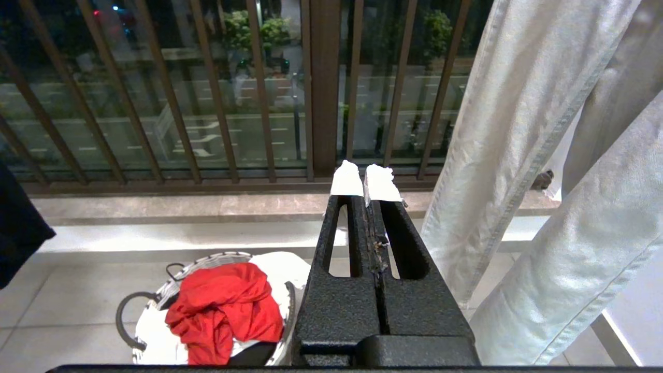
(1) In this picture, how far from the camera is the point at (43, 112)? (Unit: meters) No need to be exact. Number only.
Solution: 0.95
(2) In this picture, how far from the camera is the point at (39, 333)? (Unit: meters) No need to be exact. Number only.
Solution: 1.09
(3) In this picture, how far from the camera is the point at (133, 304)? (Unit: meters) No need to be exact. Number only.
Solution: 1.15
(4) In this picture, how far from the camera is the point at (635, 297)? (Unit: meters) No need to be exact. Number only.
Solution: 0.93
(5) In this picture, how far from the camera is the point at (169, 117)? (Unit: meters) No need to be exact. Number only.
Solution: 0.98
